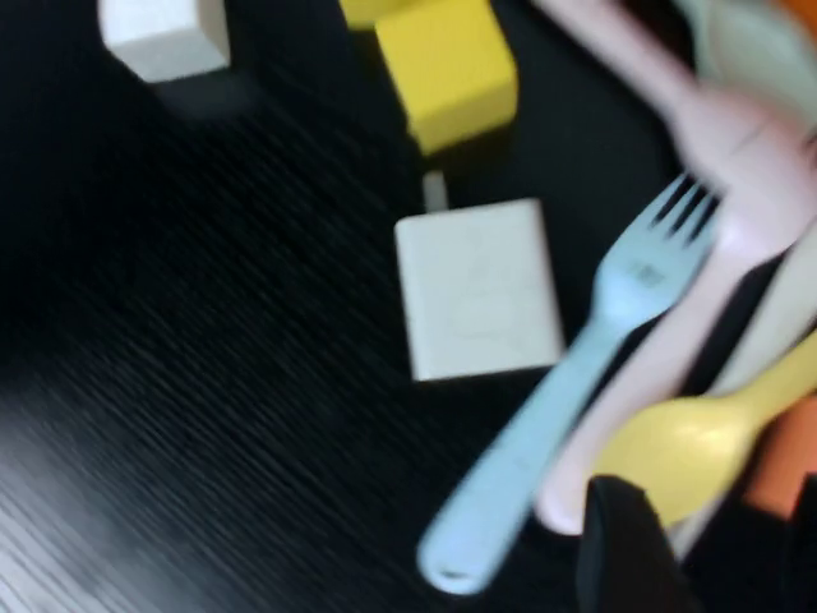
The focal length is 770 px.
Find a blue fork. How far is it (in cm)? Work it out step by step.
Location: (561, 396)
Opposite edges: (434, 586), (704, 188)
Size in the image = sqrt((704 - 434)^2 + (586 - 188)^2) = 481 px
Real size ≈ 15.8 cm
Distance = focal length * real size / size in the image = 770 * 15.8 / 481 = 25.3 cm
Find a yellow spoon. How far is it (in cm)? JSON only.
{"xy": [677, 448], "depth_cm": 23.6}
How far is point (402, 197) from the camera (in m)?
0.27
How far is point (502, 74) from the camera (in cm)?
24.8
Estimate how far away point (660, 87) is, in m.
0.27
